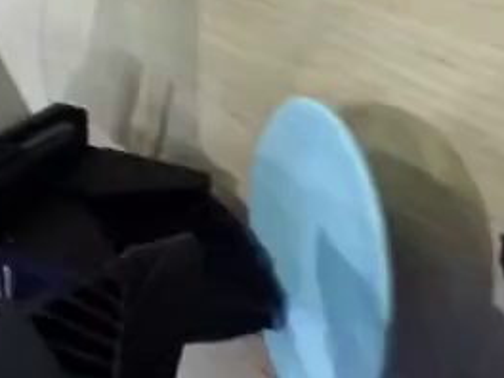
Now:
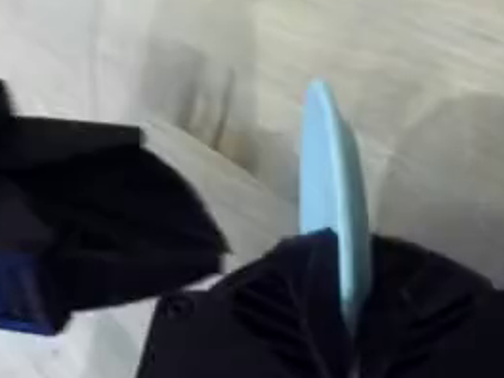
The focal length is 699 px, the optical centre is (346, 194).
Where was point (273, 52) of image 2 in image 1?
[216, 66]
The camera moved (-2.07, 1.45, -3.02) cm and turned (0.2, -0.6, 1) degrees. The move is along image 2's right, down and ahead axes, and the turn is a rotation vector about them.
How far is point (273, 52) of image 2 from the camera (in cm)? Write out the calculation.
Same point in image 1: (216, 66)
Lens distortion: small
Without the rotation = (216, 66) rotated by (-0.2, 0.6, -1) degrees = (221, 71)
Parallax in x = 221 - 273 = -52 px
Pixels from centre = 221 - 346 = -125 px
Depth = (focal length × move right - pixels from centre × move ahead) / parallax = (699 × (-2.07) - (-125) × (-3.02)) / (-52) = (-1446.93 - 377.5) / (-52) = -1824.43 / (-52) = 35.1 cm
